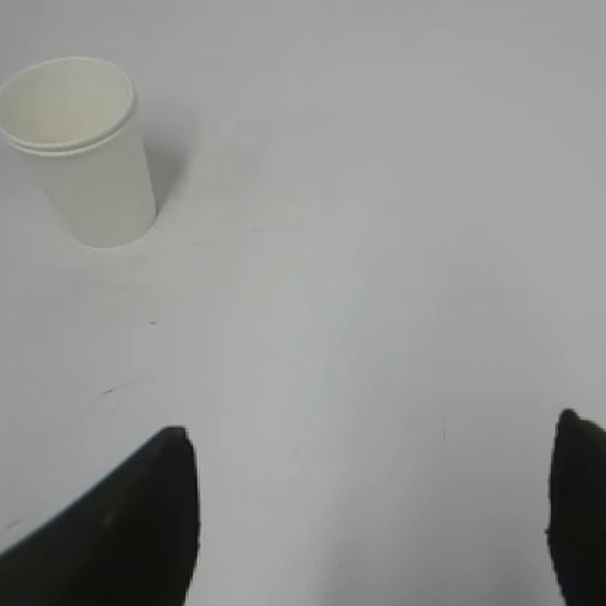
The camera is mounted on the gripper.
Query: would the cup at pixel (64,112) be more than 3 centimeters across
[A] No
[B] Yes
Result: [B]
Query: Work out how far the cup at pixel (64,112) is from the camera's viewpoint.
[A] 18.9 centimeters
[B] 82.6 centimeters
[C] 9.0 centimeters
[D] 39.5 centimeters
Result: [D]
